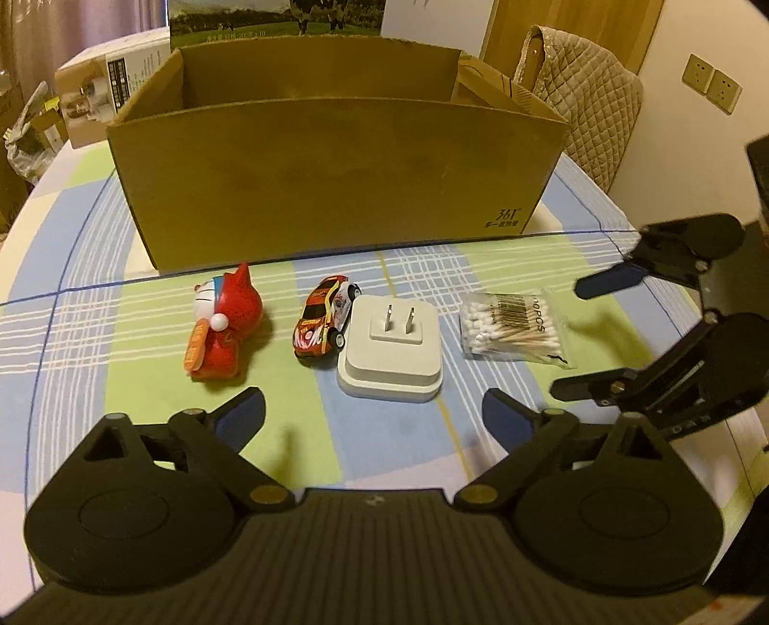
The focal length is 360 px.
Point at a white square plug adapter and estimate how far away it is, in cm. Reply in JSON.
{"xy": [390, 355], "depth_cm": 20.5}
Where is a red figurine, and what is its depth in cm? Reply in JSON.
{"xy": [228, 305], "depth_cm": 19.4}
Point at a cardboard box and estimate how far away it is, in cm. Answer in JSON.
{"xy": [252, 150], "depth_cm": 19.3}
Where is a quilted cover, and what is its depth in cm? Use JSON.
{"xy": [583, 81], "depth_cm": 59.4}
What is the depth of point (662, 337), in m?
0.279
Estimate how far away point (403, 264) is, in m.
0.291
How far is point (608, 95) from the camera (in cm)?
63.0
